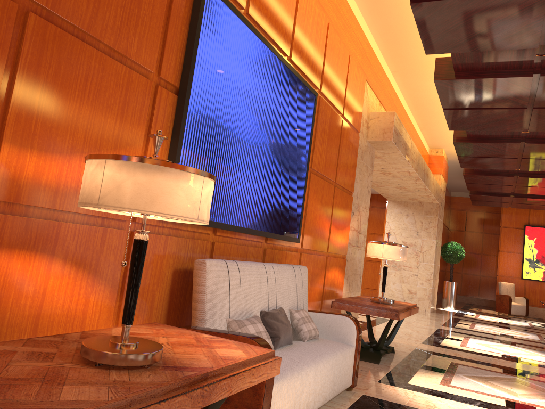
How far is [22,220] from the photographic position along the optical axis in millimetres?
1880

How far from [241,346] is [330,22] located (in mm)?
3897

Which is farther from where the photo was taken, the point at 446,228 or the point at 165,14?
the point at 446,228

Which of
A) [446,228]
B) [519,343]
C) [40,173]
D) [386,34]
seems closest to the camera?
[40,173]

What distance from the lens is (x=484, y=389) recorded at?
14.6 feet

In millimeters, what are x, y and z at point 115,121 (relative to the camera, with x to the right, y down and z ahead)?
(-766, -314, 2296)

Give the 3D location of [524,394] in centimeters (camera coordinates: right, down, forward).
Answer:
(239, 198, 447)

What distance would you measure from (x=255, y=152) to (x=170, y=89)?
973mm

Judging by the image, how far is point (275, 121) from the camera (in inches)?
149

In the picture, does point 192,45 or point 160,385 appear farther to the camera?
point 192,45

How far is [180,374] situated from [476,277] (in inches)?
714

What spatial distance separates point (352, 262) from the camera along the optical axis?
6407mm

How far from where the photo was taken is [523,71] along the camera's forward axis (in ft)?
17.2

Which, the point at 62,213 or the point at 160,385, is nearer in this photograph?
the point at 160,385

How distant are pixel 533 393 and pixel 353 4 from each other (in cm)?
464

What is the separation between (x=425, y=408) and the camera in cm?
360

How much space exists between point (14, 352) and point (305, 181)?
316 cm

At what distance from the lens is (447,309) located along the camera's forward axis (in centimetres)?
1350

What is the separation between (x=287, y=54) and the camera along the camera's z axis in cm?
403

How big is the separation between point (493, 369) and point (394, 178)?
4.53 meters

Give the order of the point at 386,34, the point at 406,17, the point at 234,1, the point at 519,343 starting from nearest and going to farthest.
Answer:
the point at 234,1, the point at 406,17, the point at 386,34, the point at 519,343

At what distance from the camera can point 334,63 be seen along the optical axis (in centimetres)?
513

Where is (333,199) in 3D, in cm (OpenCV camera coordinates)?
(70, 16, 540)
